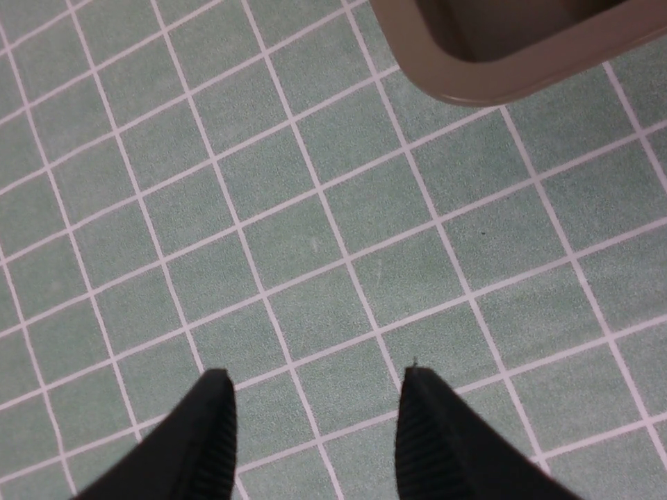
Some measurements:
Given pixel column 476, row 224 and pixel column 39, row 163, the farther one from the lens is pixel column 39, row 163.
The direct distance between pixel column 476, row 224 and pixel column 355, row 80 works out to nine centimetres.
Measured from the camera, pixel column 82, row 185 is thirty-five centimetres away.
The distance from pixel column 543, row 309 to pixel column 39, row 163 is twenty-nine centimetres.
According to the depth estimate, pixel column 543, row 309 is twenty-nine centimetres from the camera.
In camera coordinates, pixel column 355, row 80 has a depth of thirty-two centimetres.
